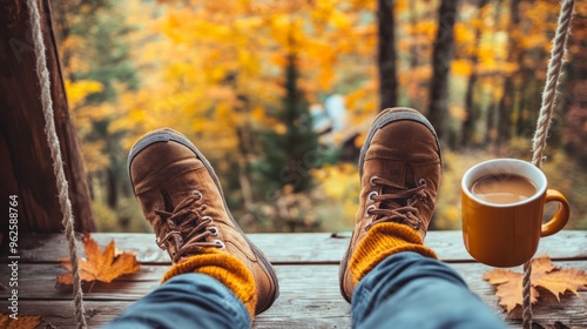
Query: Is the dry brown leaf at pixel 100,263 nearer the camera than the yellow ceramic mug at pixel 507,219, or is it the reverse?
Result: the yellow ceramic mug
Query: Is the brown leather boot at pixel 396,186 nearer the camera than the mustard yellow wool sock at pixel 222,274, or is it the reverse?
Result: the mustard yellow wool sock
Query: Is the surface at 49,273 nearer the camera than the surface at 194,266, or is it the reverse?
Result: the surface at 194,266
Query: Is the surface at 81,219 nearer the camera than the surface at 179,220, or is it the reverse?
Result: the surface at 179,220
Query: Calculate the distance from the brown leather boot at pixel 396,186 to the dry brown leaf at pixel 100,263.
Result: 428 mm
